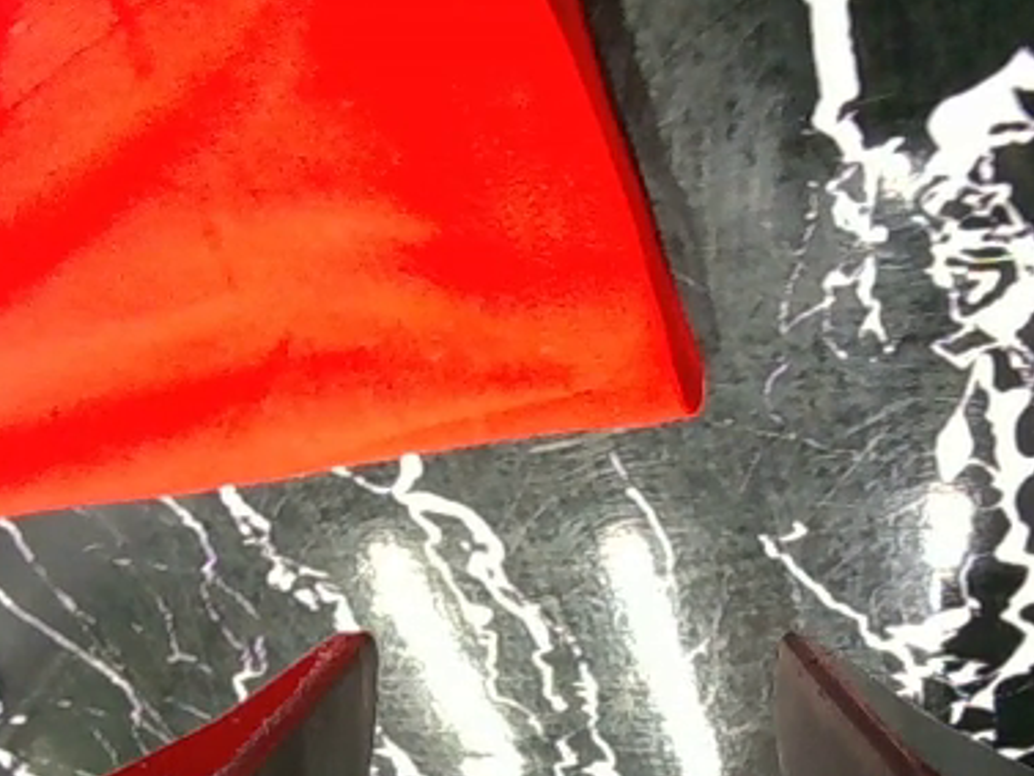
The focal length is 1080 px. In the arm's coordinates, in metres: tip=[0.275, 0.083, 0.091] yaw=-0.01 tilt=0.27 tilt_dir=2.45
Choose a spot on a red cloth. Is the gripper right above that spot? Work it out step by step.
Red cloth: at (130, 174)
Going straight down, the gripper lands at: (655, 376)
Error right in the picture ≈ -0.098 m
Error up in the picture ≈ 0.033 m
Picture right, in the arm's axes = (cos(yaw), sin(yaw)) = (cos(-0.01), sin(-0.01)) = (1.000, -0.010)
Picture up, in the arm's axes = (-sin(yaw), cos(yaw)) = (0.010, 1.000)
Move = error right · picture right + error up · picture up = -0.098 · (1.000, -0.010) + 0.033 · (0.010, 1.000) = (-0.098, 0.034) m
Target = tip + move = (0.275, 0.083) + (-0.098, 0.034) = (0.177, 0.117) m
Length of the move = √((-0.098)² + 0.034²) = 0.104 m
Lined up (within 0.02 m)? 0.104 ≥ 0.02, so no
